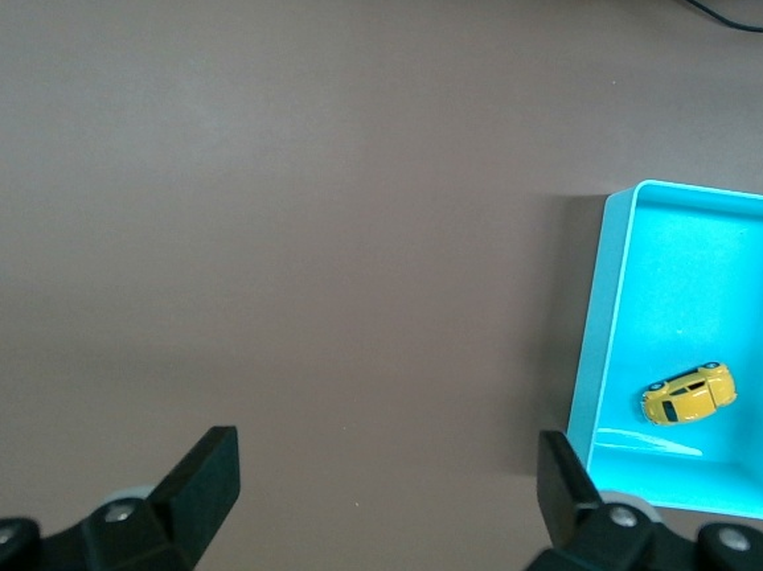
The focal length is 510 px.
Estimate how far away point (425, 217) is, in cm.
58.7
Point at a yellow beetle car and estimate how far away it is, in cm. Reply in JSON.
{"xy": [688, 393], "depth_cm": 56.8}
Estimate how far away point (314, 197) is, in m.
0.584
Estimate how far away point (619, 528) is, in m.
0.100
